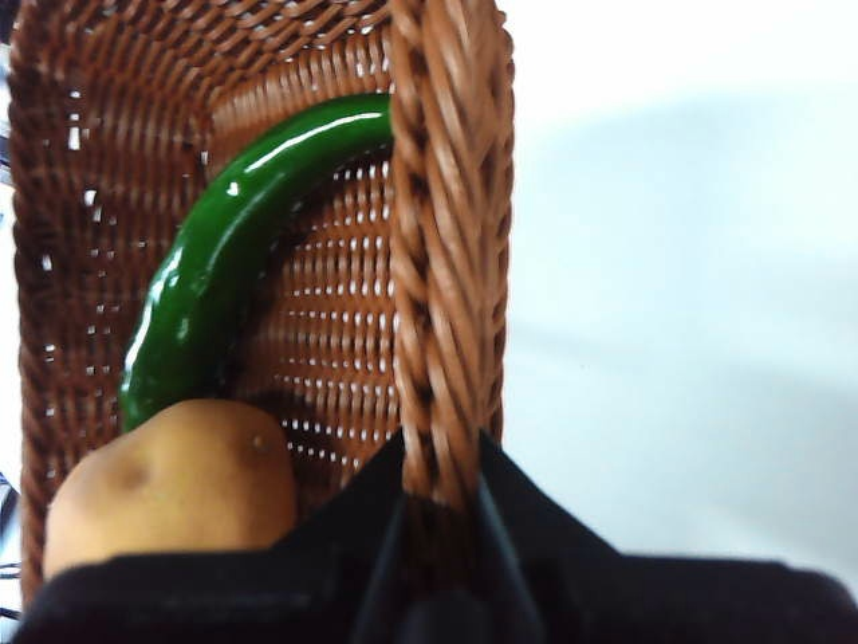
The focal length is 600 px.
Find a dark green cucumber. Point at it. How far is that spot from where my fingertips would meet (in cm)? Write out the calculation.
Where the fingertips would meet: at (439, 437), depth ≈ 13.4 cm
Dark green cucumber: at (229, 256), depth ≈ 18.8 cm
Ahead = object depth - fingertip depth = 18.8 - 13.4 = 5.4 cm
Right of the fingertips ≈ -6.5 cm
Down from the fingertips ≈ -4.6 cm
Distance = √(ahead² + right² + down²) = √(5.4² + (-6.5)² + (-4.6)²) = 9.6 cm
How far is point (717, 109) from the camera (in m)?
0.306
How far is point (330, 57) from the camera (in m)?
0.194
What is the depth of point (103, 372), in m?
0.219
